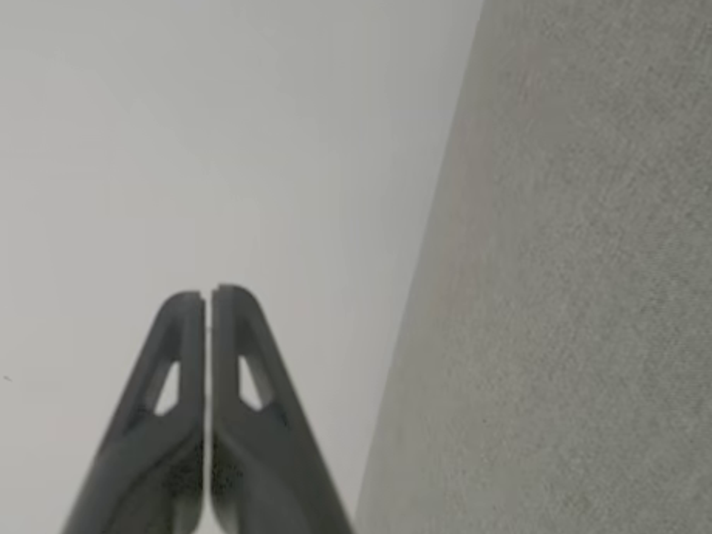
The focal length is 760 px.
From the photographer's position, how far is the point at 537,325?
1.084 ft

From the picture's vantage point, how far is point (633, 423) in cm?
26.5

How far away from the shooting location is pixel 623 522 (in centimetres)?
27.2

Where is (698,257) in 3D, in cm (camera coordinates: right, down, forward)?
(9.2, -0.3, 23.3)

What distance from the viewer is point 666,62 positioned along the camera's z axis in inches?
9.66

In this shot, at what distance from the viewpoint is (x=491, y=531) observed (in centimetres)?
37.7

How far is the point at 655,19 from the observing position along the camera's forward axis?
0.250 metres

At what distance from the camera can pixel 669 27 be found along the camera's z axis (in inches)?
9.60

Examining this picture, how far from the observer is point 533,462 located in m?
0.336

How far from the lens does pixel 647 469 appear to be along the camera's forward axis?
0.851ft
